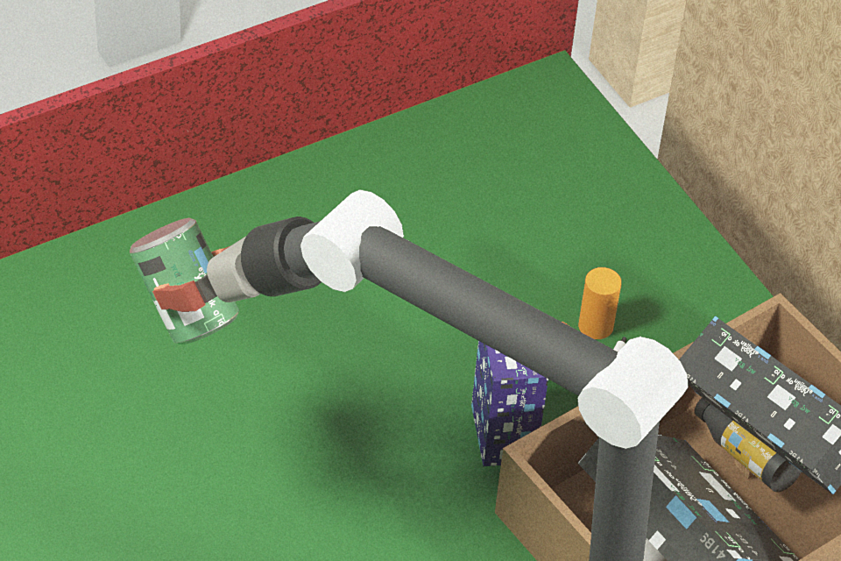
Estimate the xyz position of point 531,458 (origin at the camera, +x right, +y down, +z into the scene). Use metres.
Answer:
(0.121, 0.195, 2.674)

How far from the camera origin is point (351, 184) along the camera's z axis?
9.991 feet

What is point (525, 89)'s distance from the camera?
10.401 feet

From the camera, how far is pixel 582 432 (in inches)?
106.61

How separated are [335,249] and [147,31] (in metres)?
1.863

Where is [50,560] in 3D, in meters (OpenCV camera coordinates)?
(-0.403, 0.305, 2.659)

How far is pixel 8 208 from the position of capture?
2879 millimetres

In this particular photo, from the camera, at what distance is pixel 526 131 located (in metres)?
3.121

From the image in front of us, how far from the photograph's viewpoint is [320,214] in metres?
3.010

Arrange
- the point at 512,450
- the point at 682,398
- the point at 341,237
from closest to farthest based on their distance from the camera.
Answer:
the point at 341,237, the point at 512,450, the point at 682,398

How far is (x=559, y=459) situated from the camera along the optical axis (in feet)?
8.917

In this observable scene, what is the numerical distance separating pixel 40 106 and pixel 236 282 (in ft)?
1.832

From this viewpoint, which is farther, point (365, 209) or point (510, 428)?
point (510, 428)

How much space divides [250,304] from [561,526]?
20.59 inches

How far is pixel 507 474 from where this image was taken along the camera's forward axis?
2.660m

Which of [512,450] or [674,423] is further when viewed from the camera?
[674,423]

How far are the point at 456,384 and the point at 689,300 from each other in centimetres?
31.6
